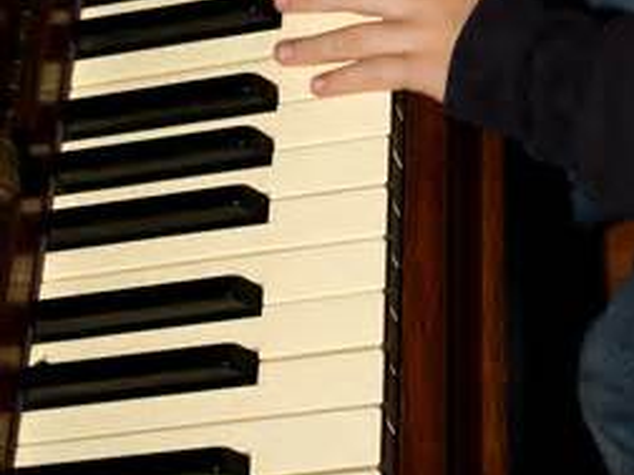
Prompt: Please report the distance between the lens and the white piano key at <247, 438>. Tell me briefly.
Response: Roughly 85.7 cm.

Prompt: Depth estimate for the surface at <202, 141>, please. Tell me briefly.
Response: Looks like 91.9 cm.

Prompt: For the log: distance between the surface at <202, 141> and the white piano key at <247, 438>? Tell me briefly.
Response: Looks like 12.9 cm.

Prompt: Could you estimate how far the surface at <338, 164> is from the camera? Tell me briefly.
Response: It's roughly 90.7 cm from the lens.

